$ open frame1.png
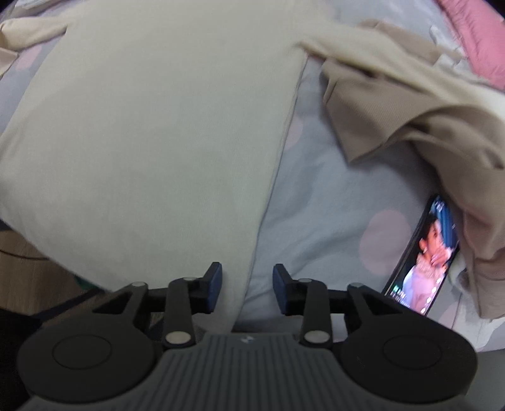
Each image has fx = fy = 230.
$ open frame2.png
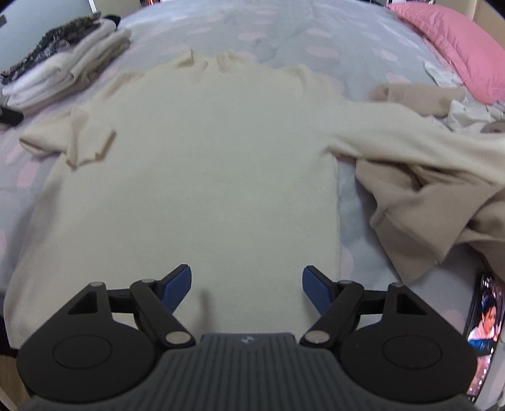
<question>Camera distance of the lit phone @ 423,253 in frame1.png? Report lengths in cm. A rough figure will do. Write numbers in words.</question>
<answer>Twenty centimetres</answer>
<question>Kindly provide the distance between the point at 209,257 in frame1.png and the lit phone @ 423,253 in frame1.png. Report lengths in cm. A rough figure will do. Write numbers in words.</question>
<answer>Twenty-two centimetres</answer>
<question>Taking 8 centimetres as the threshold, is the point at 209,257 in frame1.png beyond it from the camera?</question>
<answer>Yep</answer>
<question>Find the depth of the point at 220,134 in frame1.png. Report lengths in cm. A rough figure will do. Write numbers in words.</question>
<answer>Twenty centimetres</answer>
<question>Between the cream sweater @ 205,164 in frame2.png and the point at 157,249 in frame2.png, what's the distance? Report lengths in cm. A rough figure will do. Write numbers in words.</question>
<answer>Ten centimetres</answer>
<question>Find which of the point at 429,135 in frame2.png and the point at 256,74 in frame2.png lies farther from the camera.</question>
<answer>The point at 256,74 in frame2.png</answer>
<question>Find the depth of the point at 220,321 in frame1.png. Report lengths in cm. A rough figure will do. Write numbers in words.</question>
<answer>Eighteen centimetres</answer>
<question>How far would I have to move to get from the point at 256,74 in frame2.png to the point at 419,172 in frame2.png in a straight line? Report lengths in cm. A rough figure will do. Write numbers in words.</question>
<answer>Twenty-eight centimetres</answer>
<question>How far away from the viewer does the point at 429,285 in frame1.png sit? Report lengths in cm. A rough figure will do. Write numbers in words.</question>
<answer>Nineteen centimetres</answer>
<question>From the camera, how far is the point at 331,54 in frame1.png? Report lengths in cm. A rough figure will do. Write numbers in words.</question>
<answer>Twenty-two centimetres</answer>
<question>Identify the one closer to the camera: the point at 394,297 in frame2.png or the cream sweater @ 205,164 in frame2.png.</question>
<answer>The point at 394,297 in frame2.png</answer>
